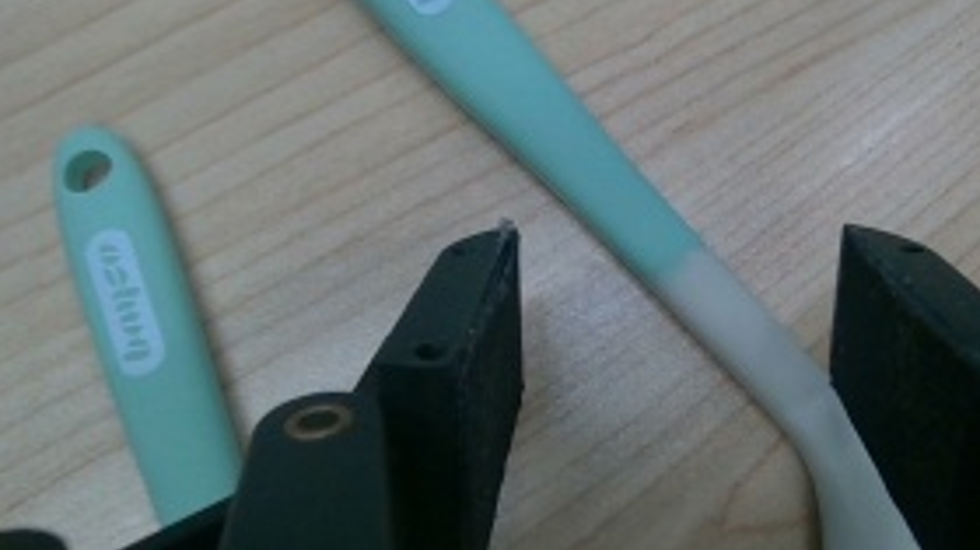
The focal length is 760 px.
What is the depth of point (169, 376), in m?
0.110
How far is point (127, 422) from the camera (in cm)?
10.9
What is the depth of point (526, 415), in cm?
11.5
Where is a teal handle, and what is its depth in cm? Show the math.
Position in the image: (134, 292)
Opposite edges: (95, 335), (192, 304)
Size in pixels = √((192 - 95)² + (335 - 304)²) = 102 px
Actual size ≈ 1.4 cm
Depth = focal length × actual size / size in pixels = 760 × 1.4 / 102 = 10.4 cm
